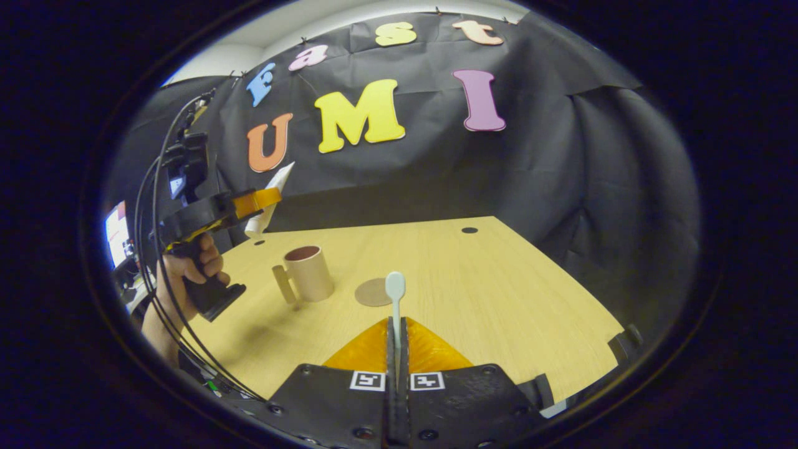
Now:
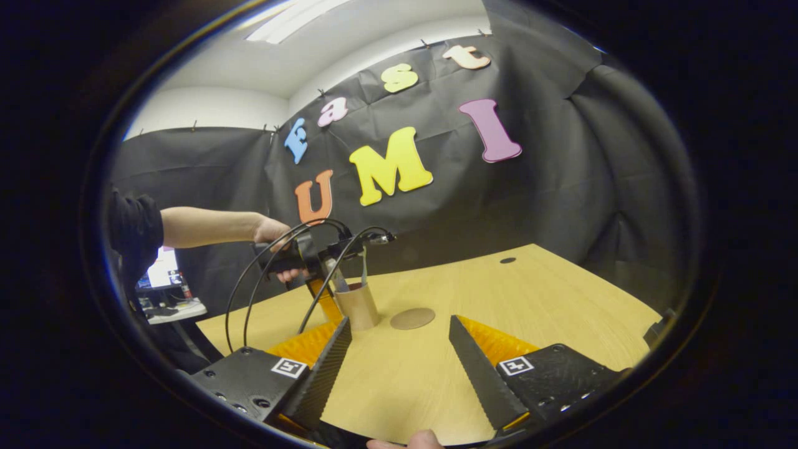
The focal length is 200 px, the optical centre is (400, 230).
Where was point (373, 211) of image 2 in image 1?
[331, 159]
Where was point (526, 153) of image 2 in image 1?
[508, 130]
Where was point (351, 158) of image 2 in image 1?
[317, 103]
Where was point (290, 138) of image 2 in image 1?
[255, 81]
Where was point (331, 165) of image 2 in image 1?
[292, 109]
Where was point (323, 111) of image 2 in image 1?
[299, 56]
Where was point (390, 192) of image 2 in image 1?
[354, 141]
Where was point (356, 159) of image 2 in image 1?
[322, 104]
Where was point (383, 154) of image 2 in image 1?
[354, 102]
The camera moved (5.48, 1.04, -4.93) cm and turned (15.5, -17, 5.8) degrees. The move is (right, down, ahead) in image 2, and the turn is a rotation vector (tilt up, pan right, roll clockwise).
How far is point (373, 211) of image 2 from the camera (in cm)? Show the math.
In image 1: (331, 159)
Lens distortion: too large to triangulate
Depth by eye ≈ 83.6 cm
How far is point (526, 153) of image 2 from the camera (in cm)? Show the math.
In image 1: (508, 130)
Lens distortion: too large to triangulate
Depth by eye ≈ 54.4 cm
